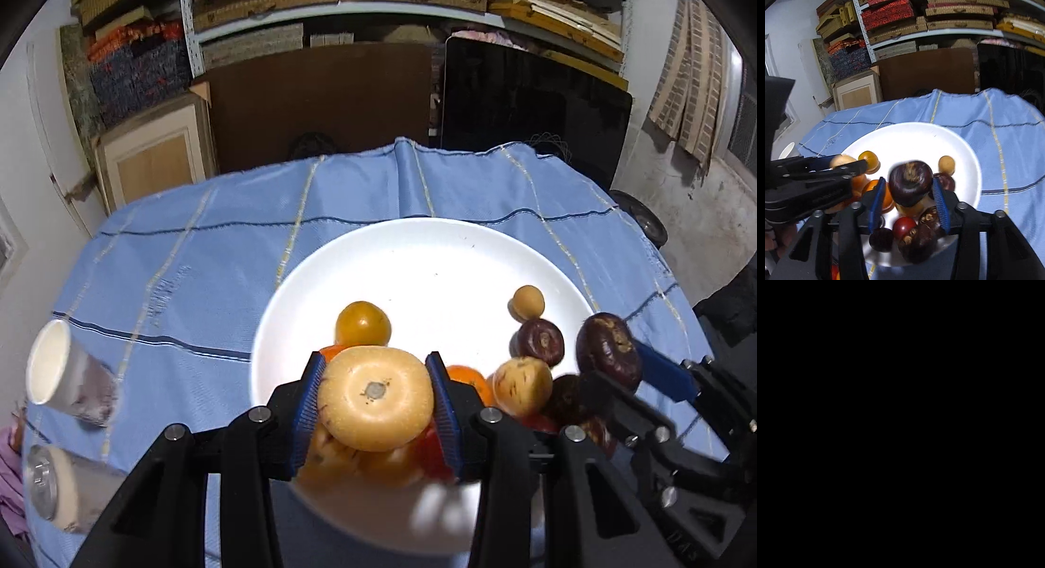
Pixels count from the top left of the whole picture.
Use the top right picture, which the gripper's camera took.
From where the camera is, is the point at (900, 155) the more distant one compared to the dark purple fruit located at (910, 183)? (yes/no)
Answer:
yes
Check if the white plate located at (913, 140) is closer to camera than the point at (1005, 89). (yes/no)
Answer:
yes
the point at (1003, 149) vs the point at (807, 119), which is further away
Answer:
the point at (807, 119)
